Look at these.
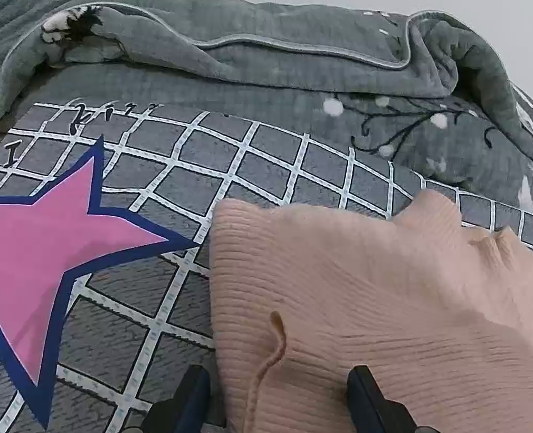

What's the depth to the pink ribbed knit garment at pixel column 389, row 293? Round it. 16 cm
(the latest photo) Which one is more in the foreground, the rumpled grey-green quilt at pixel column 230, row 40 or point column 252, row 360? Point column 252, row 360
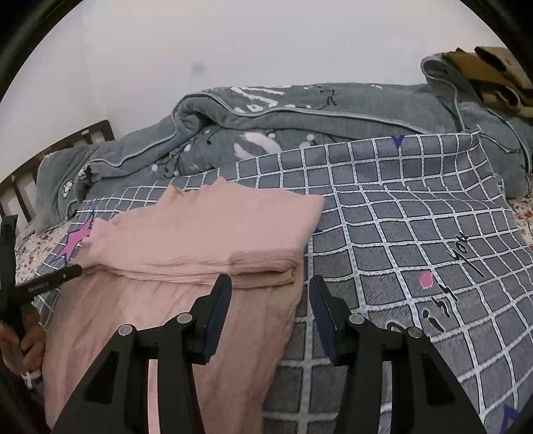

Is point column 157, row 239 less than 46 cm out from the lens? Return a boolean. True
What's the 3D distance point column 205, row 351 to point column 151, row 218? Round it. 32 cm
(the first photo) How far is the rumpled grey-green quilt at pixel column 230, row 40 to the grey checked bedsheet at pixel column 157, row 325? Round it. 27 cm
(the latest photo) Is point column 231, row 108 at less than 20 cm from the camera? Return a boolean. False
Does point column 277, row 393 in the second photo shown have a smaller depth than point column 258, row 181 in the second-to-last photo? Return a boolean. True
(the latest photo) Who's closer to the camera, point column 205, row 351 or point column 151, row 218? Point column 205, row 351
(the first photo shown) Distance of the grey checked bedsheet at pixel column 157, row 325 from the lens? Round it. 13 cm
